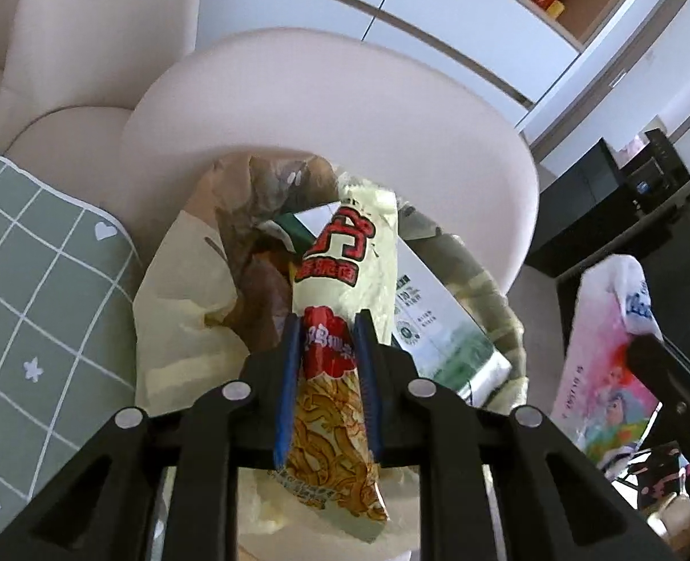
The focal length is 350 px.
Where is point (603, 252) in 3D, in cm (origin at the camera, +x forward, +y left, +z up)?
(146.6, -135.9, 10.2)

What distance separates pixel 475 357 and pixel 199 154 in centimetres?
19.7

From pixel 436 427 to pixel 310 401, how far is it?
5.0 centimetres

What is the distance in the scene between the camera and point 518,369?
0.650 feet

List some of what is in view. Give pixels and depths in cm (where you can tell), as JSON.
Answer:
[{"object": "trash bag", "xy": [182, 287], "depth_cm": 13.8}, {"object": "carton", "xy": [439, 327]}, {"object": "snack bag", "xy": [342, 310], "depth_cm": 12.4}, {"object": "cream chair", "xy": [330, 104], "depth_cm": 20.7}]

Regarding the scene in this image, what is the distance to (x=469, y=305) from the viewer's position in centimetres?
25.5

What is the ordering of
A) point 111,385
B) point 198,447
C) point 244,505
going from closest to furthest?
1. point 198,447
2. point 244,505
3. point 111,385

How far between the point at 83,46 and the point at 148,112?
58.9cm

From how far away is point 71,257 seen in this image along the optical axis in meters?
0.167

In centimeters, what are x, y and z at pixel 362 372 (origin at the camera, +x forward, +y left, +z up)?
(9.4, -0.5, -2.5)

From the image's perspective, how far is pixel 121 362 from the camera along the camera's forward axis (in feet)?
0.531

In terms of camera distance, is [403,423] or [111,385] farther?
[111,385]

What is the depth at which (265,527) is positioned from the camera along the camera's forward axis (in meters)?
0.110

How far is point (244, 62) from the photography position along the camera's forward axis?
17.0 centimetres

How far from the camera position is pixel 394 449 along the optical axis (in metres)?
0.067

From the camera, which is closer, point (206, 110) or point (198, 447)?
point (198, 447)

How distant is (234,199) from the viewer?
0.177 m

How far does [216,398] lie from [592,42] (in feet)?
2.853
